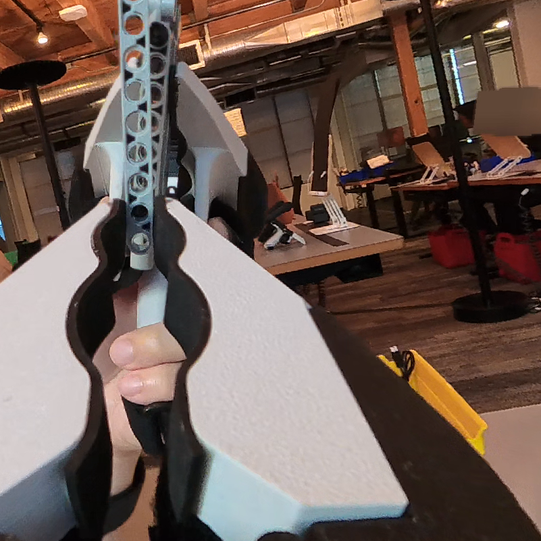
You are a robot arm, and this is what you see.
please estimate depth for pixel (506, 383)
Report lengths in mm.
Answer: 2560 millimeters
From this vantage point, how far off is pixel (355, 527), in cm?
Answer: 6.8 centimeters
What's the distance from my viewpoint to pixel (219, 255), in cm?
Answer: 10.9 centimeters
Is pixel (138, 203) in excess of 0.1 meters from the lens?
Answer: yes
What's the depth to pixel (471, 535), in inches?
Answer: 2.7 inches
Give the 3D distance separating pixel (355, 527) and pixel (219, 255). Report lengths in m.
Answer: 0.056 meters
